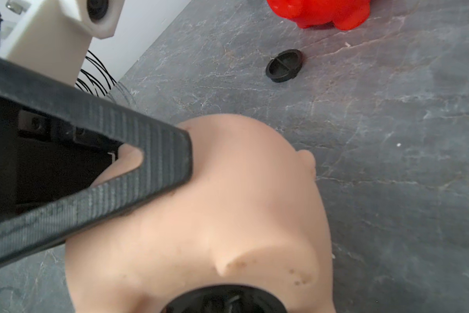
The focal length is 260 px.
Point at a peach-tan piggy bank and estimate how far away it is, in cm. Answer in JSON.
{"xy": [240, 227], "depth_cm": 7.5}
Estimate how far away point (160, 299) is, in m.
0.083
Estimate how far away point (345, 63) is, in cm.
21.2
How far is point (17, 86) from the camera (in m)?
0.075
